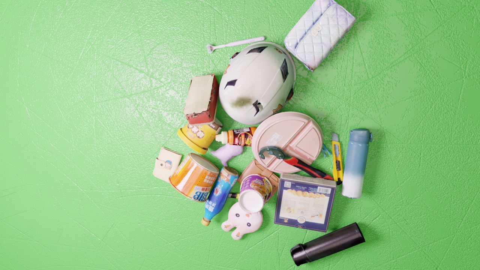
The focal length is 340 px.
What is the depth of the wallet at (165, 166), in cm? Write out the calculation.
Edge pixels: (172, 150), (159, 178)
Real span across the line of sight: about 11.2 cm
Apparent span = sqrt((172 - 159)^2 + (178 - 150)^2) = 31 px
Depth = focal length * real span / apparent span = 340 * 11.2 / 31 = 122.8 cm
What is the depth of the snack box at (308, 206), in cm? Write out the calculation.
Edge pixels: (277, 197), (332, 206)
Real span across the line of sight: about 18.4 cm
Apparent span = sqrt((332 - 277)^2 + (206 - 197)^2) = 56 px
Depth = focal length * real span / apparent span = 340 * 18.4 / 56 = 111.7 cm
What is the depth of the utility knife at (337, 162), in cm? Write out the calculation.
Edge pixels: (336, 133), (338, 184)
Real span across the line of sight: about 16.7 cm
Apparent span = sqrt((338 - 336)^2 + (184 - 133)^2) = 51 px
Depth = focal length * real span / apparent span = 340 * 16.7 / 51 = 111.3 cm
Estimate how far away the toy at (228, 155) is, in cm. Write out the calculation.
Edge pixels: (222, 164), (242, 145)
Real span across the line of sight: about 9.4 cm
Apparent span = sqrt((242 - 222)^2 + (164 - 145)^2) = 28 px
Depth = focal length * real span / apparent span = 340 * 9.4 / 28 = 114.1 cm
